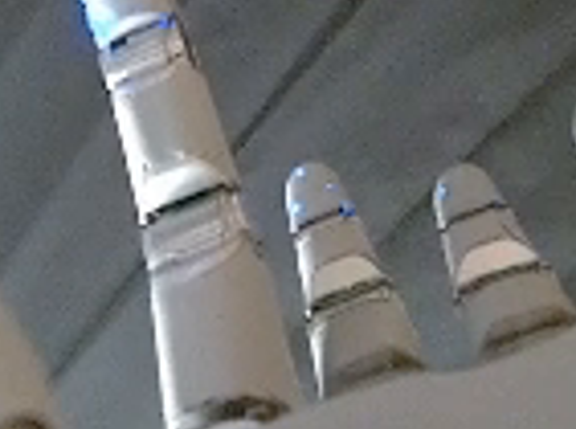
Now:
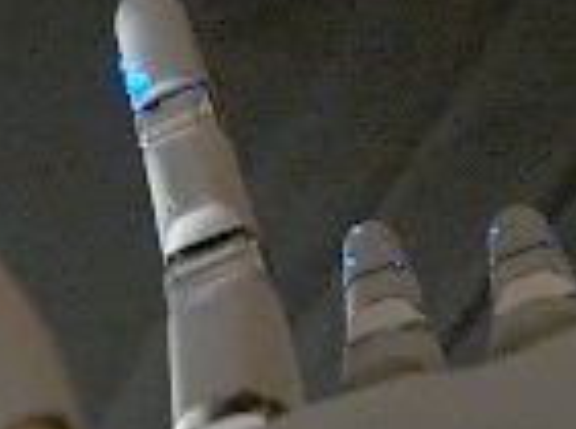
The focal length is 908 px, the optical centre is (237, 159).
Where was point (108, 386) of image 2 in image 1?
out of view
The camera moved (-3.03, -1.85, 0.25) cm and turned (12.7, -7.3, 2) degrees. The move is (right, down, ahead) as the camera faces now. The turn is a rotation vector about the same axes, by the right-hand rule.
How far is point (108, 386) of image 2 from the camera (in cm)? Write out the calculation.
Match in image 1: out of view, so can't triangulate
Depth by eye ≈ 66.2 cm
